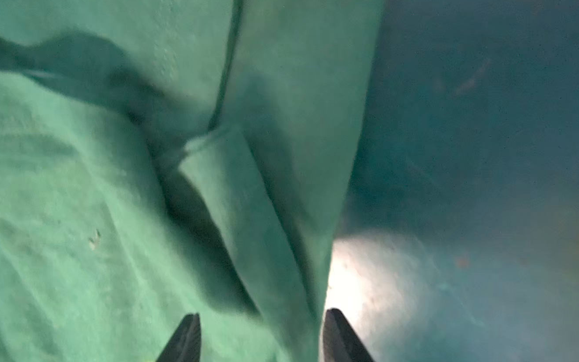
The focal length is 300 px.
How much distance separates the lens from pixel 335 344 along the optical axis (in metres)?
0.087

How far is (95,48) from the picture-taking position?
99 millimetres

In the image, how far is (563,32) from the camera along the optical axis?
0.297 feet

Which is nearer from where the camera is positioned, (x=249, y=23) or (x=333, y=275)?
(x=249, y=23)

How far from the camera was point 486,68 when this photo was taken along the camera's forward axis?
95 mm

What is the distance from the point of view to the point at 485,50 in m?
0.094

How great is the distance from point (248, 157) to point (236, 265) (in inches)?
1.48

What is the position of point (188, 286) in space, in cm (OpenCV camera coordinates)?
(-4.0, 3.8, 11.2)

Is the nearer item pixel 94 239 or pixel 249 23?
pixel 249 23

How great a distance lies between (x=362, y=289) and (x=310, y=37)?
0.091 meters

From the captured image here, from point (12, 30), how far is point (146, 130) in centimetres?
6.8

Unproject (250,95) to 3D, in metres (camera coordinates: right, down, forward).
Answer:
(-0.014, -0.029, 0.103)

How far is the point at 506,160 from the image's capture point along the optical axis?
10.3 cm

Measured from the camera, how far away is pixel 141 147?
0.342 feet

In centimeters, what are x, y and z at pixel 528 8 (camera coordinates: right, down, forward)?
(6.6, -4.5, 9.0)

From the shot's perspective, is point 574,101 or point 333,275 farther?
point 333,275

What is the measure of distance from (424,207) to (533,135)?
0.119 feet

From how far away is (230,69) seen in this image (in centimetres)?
10.0

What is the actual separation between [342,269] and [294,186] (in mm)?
38

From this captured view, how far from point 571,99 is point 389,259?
70 mm

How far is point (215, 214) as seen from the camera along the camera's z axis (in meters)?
0.106
